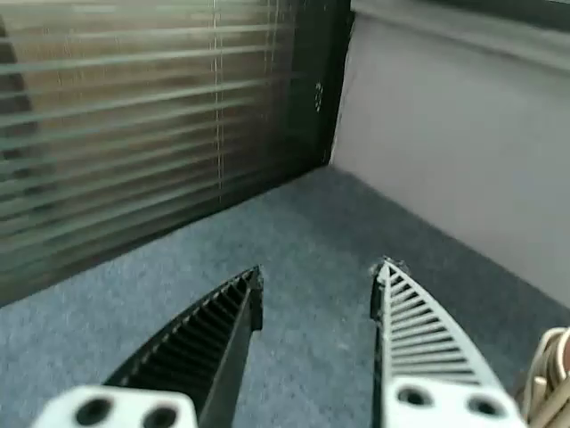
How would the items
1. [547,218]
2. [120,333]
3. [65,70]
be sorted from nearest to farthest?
[65,70]
[120,333]
[547,218]

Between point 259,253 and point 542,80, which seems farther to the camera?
point 259,253

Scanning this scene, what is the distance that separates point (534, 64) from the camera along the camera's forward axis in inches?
14.76

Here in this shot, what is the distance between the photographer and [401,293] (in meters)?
0.11

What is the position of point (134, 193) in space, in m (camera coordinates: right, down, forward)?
(-0.170, -0.024, 0.458)

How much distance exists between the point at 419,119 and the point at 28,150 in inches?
16.47

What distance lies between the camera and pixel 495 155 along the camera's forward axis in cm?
43.7

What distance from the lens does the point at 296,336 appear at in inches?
15.51

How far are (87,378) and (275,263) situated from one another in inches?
8.57

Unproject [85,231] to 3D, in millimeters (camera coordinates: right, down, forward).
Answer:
(-217, 19, 443)

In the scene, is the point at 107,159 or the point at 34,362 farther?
the point at 107,159

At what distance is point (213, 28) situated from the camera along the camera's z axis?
42.2cm

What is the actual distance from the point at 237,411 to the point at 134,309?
0.494 ft

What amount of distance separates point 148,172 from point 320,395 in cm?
29.5

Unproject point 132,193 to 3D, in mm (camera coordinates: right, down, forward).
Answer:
(-172, -24, 456)

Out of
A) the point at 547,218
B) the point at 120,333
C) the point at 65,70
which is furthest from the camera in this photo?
the point at 547,218

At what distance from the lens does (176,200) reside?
0.50 meters

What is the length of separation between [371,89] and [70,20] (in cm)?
34.8

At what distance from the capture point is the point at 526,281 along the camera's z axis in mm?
468

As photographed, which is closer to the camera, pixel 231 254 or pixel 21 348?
pixel 21 348

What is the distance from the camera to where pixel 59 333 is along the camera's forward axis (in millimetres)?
383

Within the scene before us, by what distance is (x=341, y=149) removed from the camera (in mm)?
611

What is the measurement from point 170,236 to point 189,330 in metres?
0.42
